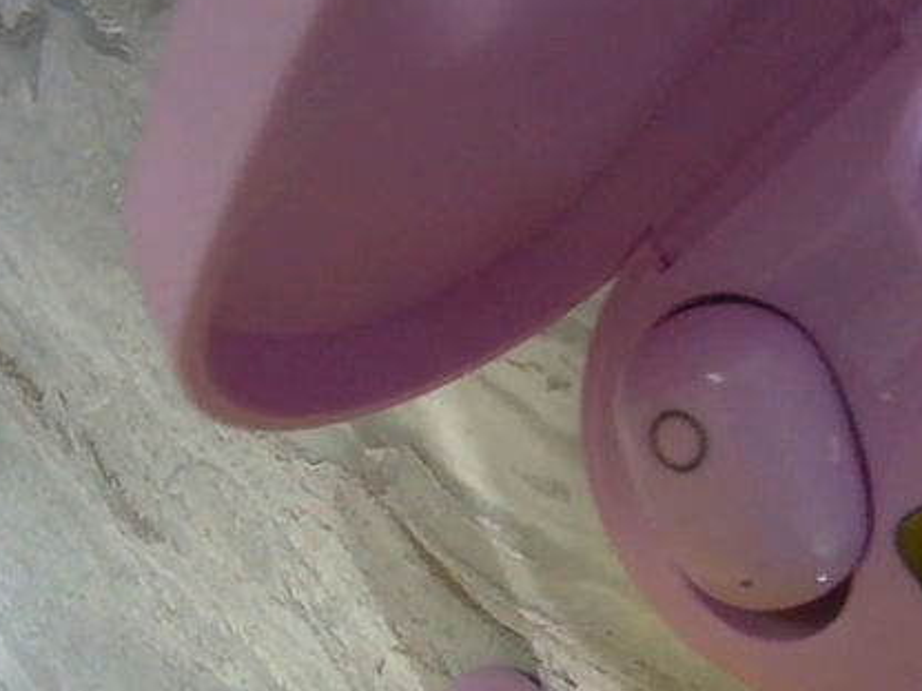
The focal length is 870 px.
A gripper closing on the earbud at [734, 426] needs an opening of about 14 millimetres.
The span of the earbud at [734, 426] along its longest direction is 21 millimetres.
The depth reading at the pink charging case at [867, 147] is 51 millimetres.
